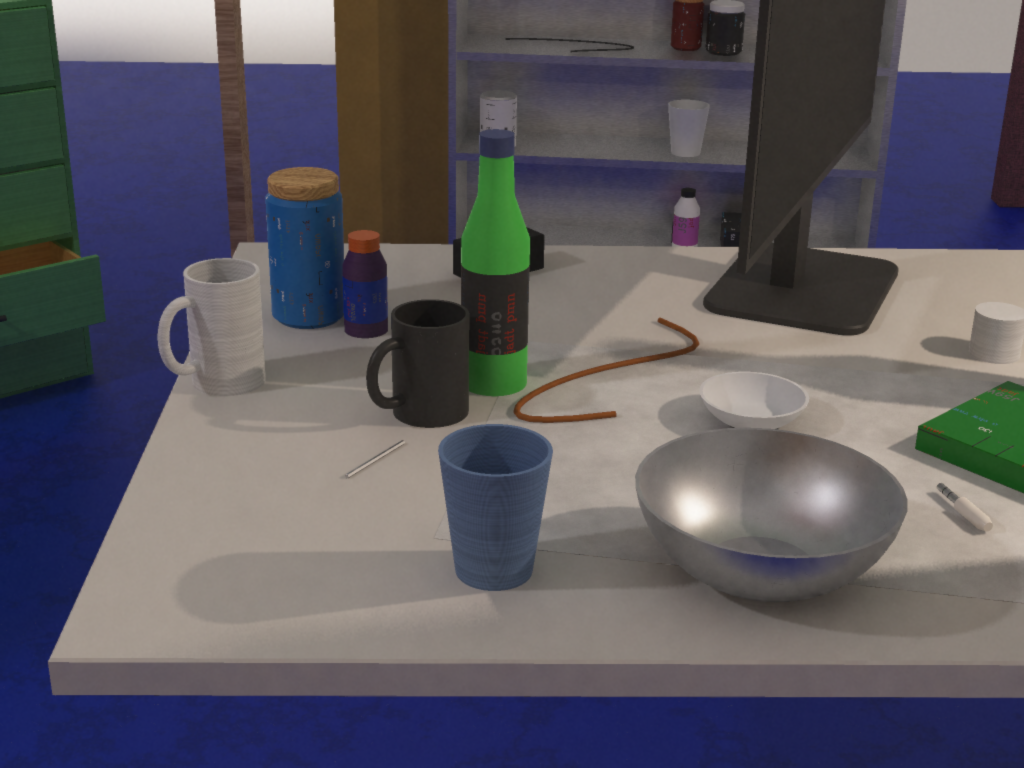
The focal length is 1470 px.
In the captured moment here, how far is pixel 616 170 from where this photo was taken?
3.127 m

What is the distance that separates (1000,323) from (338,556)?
69.0cm

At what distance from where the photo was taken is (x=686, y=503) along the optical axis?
1.090 metres

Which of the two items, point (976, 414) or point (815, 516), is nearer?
point (815, 516)

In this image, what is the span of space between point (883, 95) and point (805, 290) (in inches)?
57.68

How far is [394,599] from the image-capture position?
1.011 meters

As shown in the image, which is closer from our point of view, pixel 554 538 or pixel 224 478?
pixel 554 538

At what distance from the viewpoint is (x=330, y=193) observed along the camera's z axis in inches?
55.15

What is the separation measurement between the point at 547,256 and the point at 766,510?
2.019ft

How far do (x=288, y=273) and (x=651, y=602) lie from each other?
0.572 metres

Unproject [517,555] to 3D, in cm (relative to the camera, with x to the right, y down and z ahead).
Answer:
(0.4, 11.8, 101.2)

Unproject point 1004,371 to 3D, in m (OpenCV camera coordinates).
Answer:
(0.463, -0.012, 1.381)

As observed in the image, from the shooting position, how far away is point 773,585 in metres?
0.961

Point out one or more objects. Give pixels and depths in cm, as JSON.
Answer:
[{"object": "plug", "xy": [967, 509], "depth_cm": 111.8}]

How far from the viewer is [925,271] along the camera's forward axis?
162.6 centimetres

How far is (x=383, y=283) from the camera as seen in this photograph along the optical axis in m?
1.416

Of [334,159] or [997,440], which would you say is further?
[334,159]

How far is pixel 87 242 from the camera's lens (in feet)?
12.107
